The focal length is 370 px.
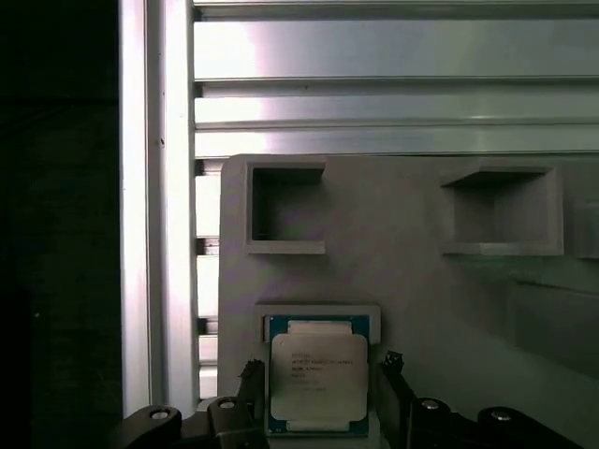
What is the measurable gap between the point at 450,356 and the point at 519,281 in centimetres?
5.1

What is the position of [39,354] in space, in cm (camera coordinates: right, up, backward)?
(-70.3, -34.2, -99.7)

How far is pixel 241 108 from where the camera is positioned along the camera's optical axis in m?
0.190

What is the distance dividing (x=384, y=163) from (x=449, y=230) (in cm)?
4.6

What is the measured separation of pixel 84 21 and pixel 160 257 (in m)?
1.162

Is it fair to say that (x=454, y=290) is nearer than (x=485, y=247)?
No

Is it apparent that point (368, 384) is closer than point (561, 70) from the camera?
Yes

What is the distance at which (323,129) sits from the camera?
0.624 ft

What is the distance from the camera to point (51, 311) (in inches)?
39.44

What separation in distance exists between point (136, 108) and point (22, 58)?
116.5 centimetres

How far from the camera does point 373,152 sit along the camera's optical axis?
18.9 centimetres

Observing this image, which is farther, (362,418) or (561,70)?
(561,70)

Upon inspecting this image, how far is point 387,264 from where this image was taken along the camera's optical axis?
18.1cm

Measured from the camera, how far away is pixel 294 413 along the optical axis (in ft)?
0.532

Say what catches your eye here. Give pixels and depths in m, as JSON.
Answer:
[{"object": "cpu", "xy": [318, 379], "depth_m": 0.161}]

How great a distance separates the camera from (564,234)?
0.603 ft

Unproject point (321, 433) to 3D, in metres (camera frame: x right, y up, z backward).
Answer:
(0.010, -0.091, -0.164)

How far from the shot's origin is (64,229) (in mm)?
1011
